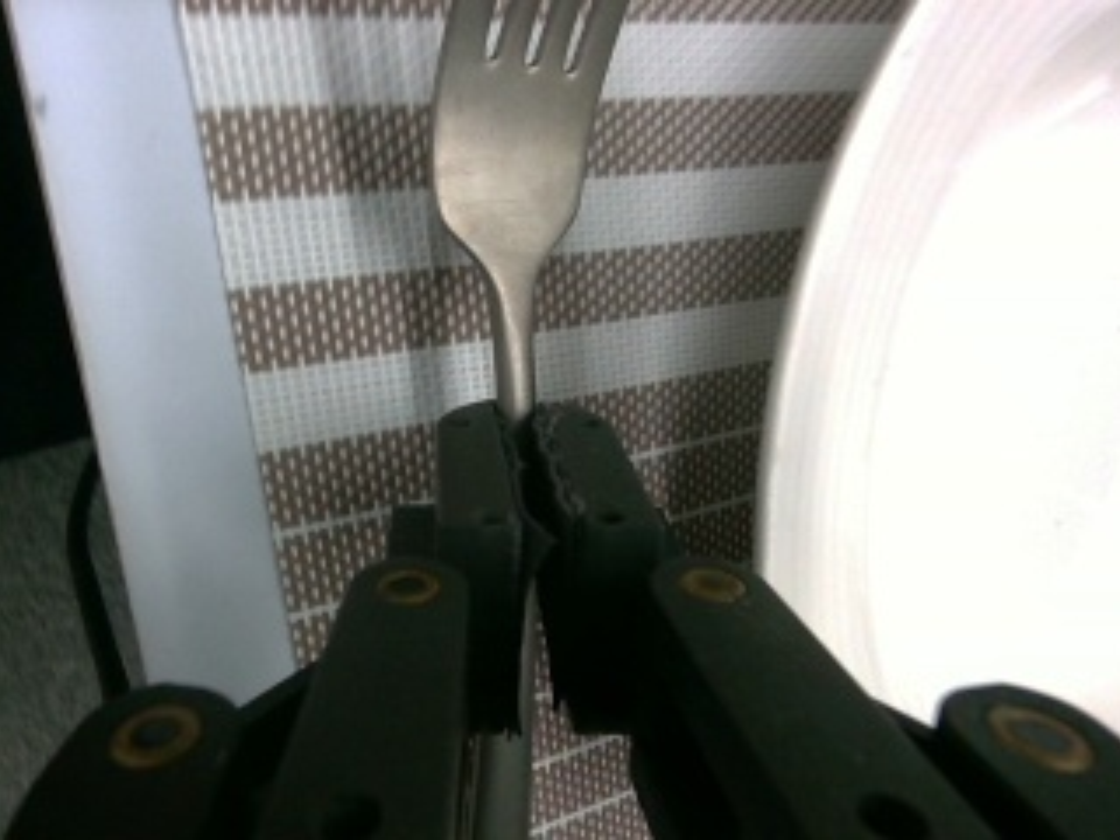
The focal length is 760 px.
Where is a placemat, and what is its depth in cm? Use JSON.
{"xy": [344, 316], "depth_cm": 10.6}
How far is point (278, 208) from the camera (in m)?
0.101
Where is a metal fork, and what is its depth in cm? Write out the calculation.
Location: (519, 141)
Endpoints: (431, 176), (574, 210)
Apparent size = sqrt((574 - 431)^2 + (210 - 176)^2) = 147 px
Actual size: about 1.7 cm
Depth = focal length * actual size / apparent size = 760 * 1.7 / 147 = 8.8 cm
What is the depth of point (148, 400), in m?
0.099
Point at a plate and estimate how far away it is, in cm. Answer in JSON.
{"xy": [1027, 351], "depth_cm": 15.1}
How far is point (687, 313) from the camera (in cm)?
12.6
